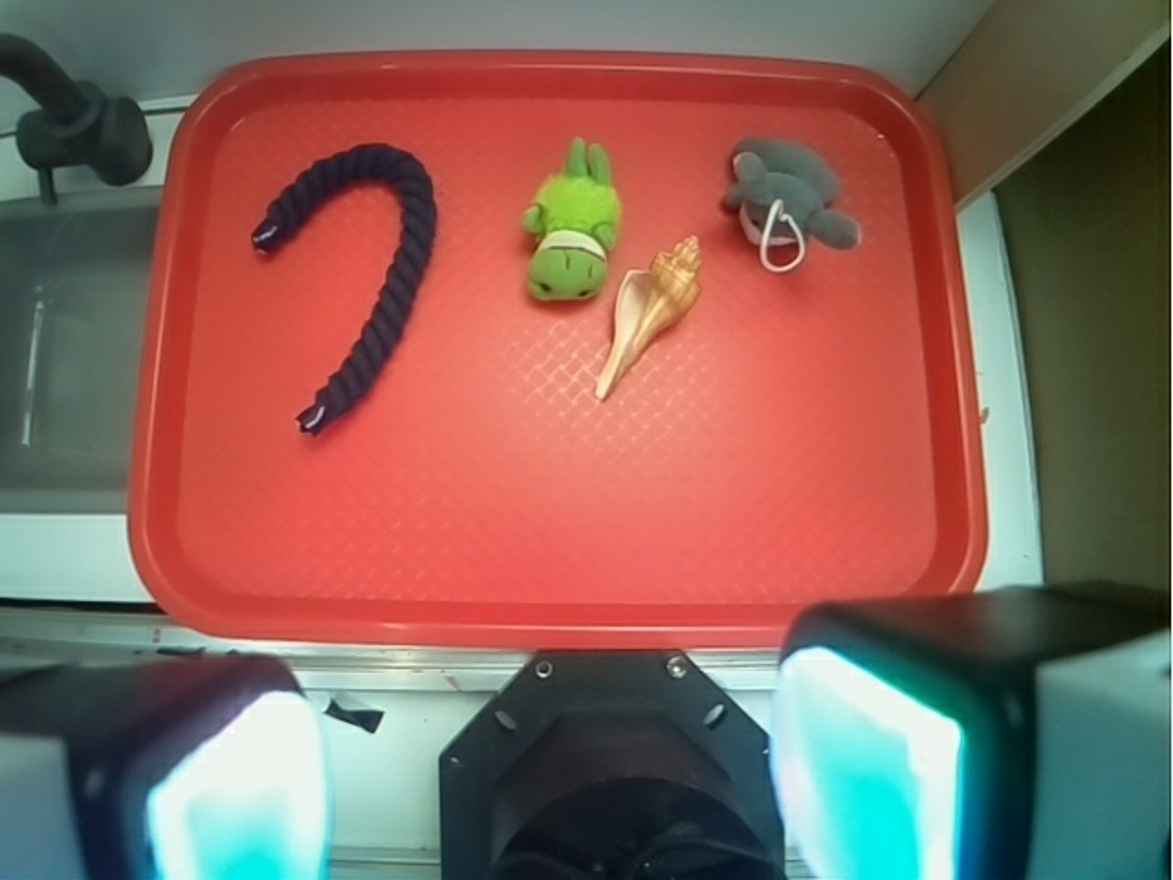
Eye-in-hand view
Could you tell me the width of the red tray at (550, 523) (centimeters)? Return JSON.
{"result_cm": 42.2}
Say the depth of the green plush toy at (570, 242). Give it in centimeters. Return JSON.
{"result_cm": 29.6}
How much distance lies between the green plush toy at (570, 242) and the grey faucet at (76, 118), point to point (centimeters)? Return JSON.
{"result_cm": 27.0}
